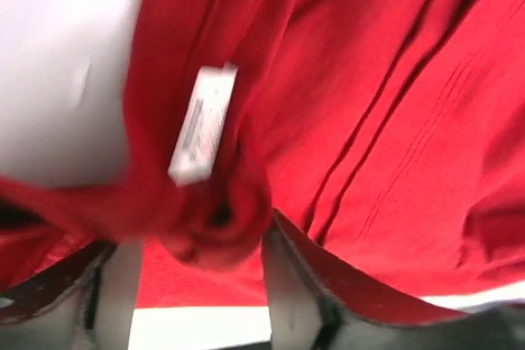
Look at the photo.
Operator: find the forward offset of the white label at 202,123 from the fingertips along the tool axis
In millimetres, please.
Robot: 6
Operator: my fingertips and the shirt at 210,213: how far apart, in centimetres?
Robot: 0.9
